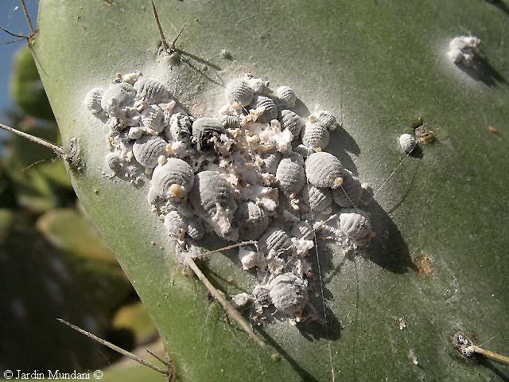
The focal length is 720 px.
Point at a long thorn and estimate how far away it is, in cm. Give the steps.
Pixel: (114, 347)
Endpoints: (56, 318), (167, 374)
Apparent size = sqrt((167 - 56)^2 + (374 - 318)^2) = 124 px
Real size ≈ 1.3 cm
Depth = focal length * real size / apparent size = 720 * 1.3 / 124 = 7.5 cm
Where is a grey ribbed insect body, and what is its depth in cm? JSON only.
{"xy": [215, 203], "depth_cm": 7.7}
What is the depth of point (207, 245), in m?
0.080
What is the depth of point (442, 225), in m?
0.080
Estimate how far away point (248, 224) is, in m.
0.078
